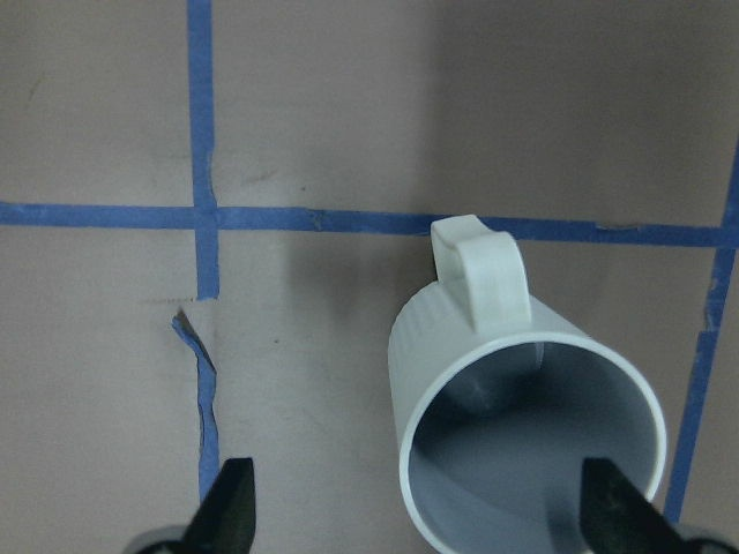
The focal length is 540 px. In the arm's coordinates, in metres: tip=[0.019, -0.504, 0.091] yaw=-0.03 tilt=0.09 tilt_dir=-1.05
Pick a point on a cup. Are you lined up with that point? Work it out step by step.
Cup: pixel (506, 395)
Where the gripper would land: (413, 470)
Error right in the picture ~ 0.056 m
Error up in the picture ~ -0.018 m, after correcting for the viewing angle (in raw pixels, the point is above the landing spot)
Picture right, in the arm's axes = (cos(yaw), sin(yaw)) = (cos(-0.03), sin(-0.03)) = (1.000, -0.030)
Picture up, in the arm's axes = (-sin(yaw), cos(yaw)) = (0.030, 1.000)
Move = error right * picture right + error up * picture up = 0.056 * (1.000, -0.030) + (-0.018) * (0.030, 1.000) = (0.055, -0.020) m
New position = tip + move = (0.019, -0.504) + (0.055, -0.020) = (0.074, -0.524) m
Distance to move = sqrt(0.055**2 + (-0.020)**2) = 0.059 m
Lined up (within 0.02 m)? 0.059 >= 0.02, so no
